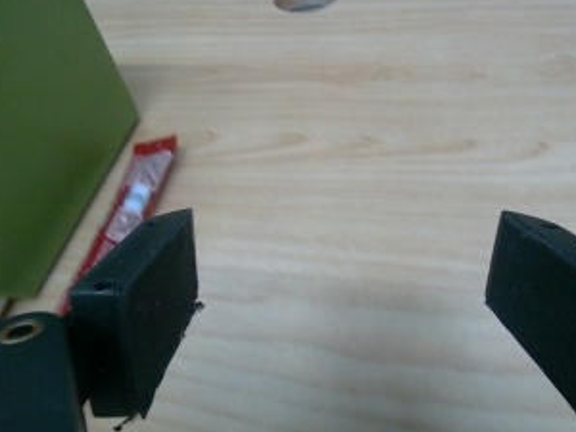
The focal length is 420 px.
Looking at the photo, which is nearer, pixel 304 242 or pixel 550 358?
pixel 550 358

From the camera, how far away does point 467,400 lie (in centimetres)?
12.9

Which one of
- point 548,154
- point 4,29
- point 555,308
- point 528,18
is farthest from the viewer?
point 528,18

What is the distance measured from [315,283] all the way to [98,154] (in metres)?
0.131

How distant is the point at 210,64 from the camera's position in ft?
0.917

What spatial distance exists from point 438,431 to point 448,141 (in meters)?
0.134

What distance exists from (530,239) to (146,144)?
0.187 meters

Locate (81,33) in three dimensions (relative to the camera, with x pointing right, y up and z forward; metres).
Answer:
(-0.096, 0.085, 0.198)

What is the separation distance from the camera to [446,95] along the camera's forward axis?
227 mm

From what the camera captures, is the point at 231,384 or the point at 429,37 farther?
the point at 429,37

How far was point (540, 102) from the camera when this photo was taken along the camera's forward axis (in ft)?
0.699

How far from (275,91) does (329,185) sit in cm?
8.6

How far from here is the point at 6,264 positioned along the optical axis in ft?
0.534

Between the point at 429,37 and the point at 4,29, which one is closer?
the point at 4,29

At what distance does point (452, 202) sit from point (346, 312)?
70 mm

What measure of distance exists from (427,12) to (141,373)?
0.986 ft

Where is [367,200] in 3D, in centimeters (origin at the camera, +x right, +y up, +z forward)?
(3.6, 0.7, 18.7)

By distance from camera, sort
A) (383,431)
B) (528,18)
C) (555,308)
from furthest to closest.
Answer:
(528,18) → (383,431) → (555,308)

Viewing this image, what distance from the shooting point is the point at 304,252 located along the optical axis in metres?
0.173

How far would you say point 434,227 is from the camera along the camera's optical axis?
172mm

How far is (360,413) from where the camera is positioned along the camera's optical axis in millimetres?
131

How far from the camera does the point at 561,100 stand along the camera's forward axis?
0.697 feet

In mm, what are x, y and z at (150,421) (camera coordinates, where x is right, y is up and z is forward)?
(-45, -68, 139)
